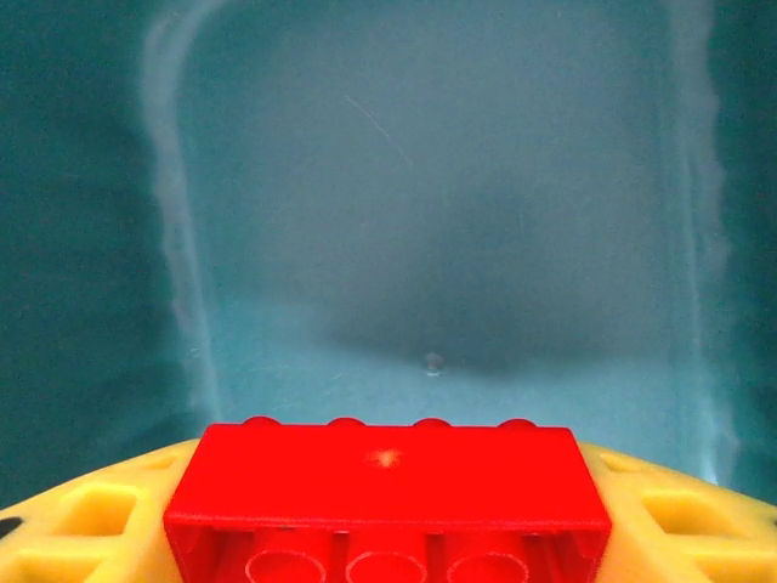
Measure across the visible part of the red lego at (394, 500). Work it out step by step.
Real span ≈ 6.1 cm
Opposite edges: (171, 500), (600, 500)
Span in pixels = 600 - 171 = 429 px
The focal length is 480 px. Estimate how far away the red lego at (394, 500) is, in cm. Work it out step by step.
Depth = focal length * real span / span in pixels = 480 * 6.1 / 429 = 6.8 cm
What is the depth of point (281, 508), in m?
0.063
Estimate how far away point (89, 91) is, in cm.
10.8
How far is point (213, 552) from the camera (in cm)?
7.6
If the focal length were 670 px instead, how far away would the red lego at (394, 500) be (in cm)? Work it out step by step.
Depth = focal length * real span / span in pixels = 670 * 6.1 / 429 = 9.5 cm
